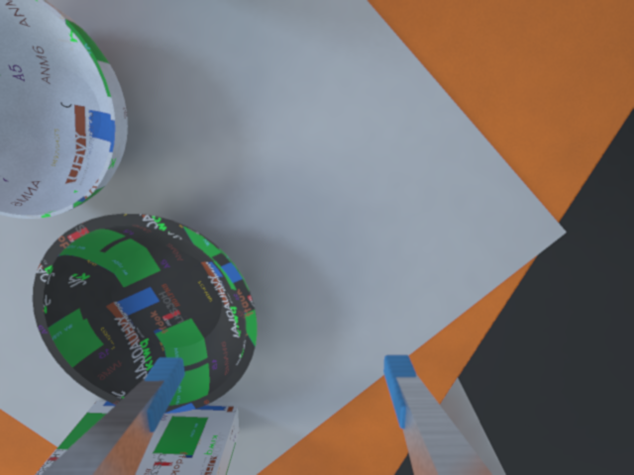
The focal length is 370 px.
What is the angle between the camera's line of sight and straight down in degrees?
roughly 18 deg
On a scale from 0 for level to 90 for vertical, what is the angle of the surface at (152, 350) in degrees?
roughly 40 deg
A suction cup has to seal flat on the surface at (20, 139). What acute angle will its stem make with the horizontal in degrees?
roughly 60 deg
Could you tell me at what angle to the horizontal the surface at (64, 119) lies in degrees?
roughly 0 deg
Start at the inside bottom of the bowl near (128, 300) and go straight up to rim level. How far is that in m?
roughly 0.023 metres
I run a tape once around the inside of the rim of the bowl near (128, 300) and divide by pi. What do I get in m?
roughly 0.091 metres
